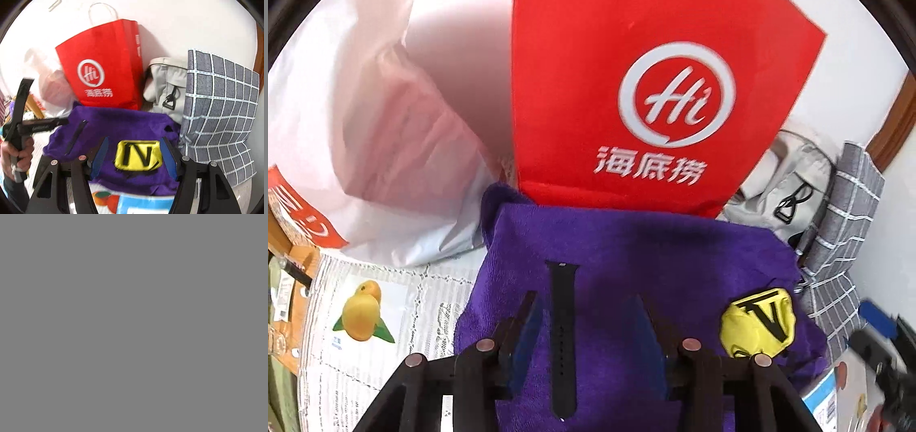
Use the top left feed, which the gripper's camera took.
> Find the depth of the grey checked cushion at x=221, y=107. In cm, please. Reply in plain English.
The grey checked cushion at x=221, y=107 lies at roughly 15.0 cm from the camera.
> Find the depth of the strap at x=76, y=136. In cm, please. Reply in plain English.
The strap at x=76, y=136 lies at roughly 28.2 cm from the camera.
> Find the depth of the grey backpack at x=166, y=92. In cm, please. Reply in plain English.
The grey backpack at x=166, y=92 lies at roughly 23.9 cm from the camera.
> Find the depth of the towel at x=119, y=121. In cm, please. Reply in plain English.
The towel at x=119, y=121 lies at roughly 30.0 cm from the camera.
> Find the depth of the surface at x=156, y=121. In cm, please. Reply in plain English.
The surface at x=156, y=121 lies at roughly 26.2 cm from the camera.
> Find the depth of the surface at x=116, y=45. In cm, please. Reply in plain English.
The surface at x=116, y=45 lies at roughly 17.7 cm from the camera.
